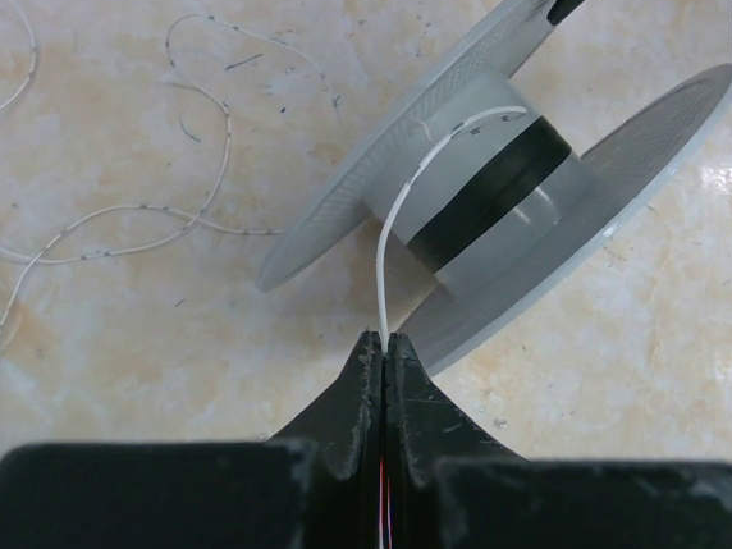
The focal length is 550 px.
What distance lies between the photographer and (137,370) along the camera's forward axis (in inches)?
12.84

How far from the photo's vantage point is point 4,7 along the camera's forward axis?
33.8 cm

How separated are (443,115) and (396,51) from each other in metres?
0.177

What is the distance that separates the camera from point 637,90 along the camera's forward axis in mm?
362

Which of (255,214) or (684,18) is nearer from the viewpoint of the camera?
(255,214)

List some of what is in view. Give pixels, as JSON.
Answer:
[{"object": "white cable", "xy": [379, 268]}, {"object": "black band", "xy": [494, 182]}]

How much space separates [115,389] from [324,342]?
0.123 metres

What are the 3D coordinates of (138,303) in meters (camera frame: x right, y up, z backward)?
(-0.133, -0.017, -0.329)

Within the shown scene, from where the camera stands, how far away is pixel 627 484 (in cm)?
3.3

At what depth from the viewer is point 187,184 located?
0.337 metres

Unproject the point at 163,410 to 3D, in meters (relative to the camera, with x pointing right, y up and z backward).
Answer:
(-0.118, -0.079, -0.325)

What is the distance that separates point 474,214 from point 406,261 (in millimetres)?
138

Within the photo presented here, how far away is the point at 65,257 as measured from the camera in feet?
1.078

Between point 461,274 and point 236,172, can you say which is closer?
point 461,274

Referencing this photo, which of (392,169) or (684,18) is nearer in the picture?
(392,169)

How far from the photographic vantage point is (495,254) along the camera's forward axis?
0.207 m

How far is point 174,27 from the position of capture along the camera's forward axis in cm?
34.4

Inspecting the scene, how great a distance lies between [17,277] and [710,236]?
43.4cm
